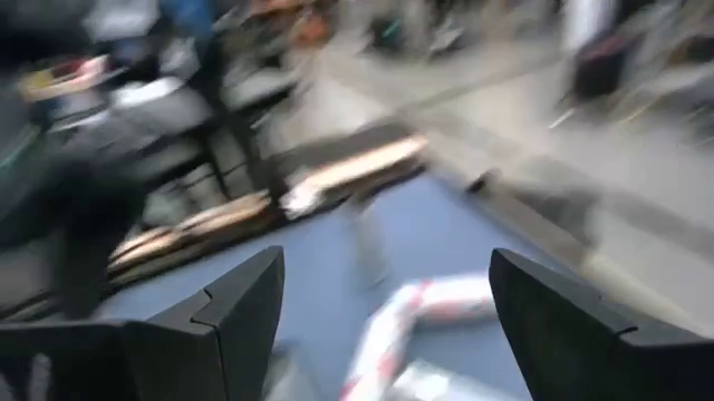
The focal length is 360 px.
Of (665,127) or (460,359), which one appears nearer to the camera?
(460,359)

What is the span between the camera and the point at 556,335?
77 mm

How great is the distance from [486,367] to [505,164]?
225.3cm

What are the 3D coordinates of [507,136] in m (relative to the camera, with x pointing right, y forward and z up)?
(1.136, 2.819, 0.504)

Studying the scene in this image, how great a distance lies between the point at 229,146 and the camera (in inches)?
26.43

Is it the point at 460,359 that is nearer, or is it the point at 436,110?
the point at 460,359

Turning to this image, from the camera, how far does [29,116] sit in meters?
0.23

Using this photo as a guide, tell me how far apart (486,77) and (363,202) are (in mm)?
3872

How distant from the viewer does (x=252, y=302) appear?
0.251 feet

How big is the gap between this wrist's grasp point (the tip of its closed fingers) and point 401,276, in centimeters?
52.1

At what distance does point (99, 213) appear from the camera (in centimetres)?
21.3

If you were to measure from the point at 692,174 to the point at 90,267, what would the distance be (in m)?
2.83

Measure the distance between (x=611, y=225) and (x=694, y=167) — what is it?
0.82 metres

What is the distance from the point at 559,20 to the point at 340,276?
17.829 ft

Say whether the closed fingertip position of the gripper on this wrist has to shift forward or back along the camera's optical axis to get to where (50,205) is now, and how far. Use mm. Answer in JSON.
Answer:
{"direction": "forward", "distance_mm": 81}

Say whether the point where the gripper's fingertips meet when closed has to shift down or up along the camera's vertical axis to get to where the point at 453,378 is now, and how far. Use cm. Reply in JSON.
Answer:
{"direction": "down", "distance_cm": 20.9}

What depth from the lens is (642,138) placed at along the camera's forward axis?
2.49m

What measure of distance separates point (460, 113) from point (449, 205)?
108.91 inches

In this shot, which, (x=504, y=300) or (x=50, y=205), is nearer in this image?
(x=504, y=300)

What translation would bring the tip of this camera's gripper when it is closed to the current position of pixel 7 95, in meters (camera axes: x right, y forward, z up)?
(-0.238, 0.120, 0.086)

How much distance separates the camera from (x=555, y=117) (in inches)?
116.08

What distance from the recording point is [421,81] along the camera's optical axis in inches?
162.37

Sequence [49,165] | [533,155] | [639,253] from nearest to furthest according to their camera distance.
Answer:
[49,165]
[639,253]
[533,155]

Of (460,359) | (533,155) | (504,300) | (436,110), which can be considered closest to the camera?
(504,300)

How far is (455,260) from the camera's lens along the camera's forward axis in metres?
0.63

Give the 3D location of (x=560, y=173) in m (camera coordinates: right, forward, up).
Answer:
(1.282, 2.317, 0.178)

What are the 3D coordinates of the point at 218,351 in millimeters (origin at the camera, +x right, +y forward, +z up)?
(-25, 63, -26)
